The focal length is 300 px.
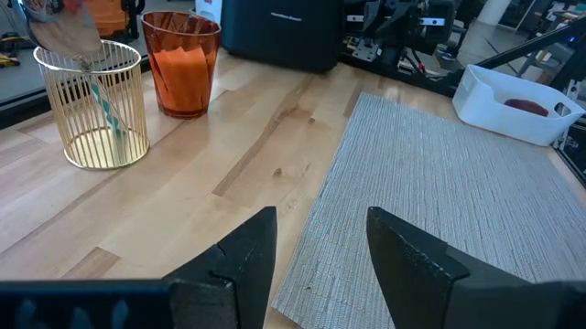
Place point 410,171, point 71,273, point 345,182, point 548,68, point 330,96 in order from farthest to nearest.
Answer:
point 548,68, point 330,96, point 410,171, point 345,182, point 71,273

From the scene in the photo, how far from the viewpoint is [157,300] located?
0.115 ft

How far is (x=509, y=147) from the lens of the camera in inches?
21.18

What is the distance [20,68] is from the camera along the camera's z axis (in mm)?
1955

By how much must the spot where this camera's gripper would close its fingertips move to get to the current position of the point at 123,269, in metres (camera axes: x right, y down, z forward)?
(-0.139, 0.057, 0.111)

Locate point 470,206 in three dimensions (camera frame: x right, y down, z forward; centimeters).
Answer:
(21.6, 4.9, 36.5)

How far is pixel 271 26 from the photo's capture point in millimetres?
557

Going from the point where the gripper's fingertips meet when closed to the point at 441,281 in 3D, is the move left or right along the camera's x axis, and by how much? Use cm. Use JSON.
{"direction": "right", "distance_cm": 2.0}

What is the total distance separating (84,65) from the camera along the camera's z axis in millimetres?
252

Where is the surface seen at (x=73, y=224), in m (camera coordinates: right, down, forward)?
(-0.182, 0.047, 0.240)

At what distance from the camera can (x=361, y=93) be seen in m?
0.592

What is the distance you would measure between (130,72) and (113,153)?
3.49 inches

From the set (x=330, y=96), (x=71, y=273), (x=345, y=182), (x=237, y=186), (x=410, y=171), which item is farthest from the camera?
(x=330, y=96)

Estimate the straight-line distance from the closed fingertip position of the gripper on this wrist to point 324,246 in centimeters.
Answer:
17.2

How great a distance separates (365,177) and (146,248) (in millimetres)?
251

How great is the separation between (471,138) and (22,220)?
2.043 feet

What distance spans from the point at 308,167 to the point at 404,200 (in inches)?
4.71

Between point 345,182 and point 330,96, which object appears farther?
point 330,96

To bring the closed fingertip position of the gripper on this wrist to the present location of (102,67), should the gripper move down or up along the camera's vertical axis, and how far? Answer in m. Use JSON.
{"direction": "up", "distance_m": 0.111}

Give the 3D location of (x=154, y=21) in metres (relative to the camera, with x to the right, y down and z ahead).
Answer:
(-0.172, -0.178, 0.358)

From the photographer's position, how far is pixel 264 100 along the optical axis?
48.2cm

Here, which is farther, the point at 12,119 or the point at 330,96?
the point at 330,96

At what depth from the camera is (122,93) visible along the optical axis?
276 mm

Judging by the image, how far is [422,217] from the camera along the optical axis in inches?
13.04

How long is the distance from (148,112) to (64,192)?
156 millimetres

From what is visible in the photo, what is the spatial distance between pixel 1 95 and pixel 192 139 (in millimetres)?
223

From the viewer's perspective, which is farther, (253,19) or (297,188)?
(253,19)
